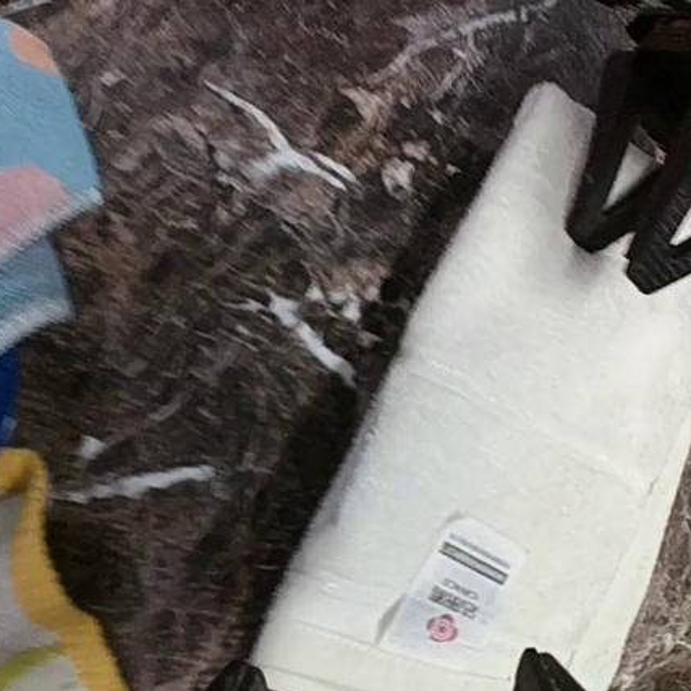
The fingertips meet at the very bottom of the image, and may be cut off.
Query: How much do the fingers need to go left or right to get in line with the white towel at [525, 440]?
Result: 44 mm to the right to line up with the white towel at [525, 440].
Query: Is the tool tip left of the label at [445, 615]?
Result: yep
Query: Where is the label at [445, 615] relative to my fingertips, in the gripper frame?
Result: The TCP reaches the label at [445, 615] after a tool-frame translation of 17 mm to the right, 40 mm down and 55 mm forward.
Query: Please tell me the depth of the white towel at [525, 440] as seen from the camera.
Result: Looks like 176 mm.
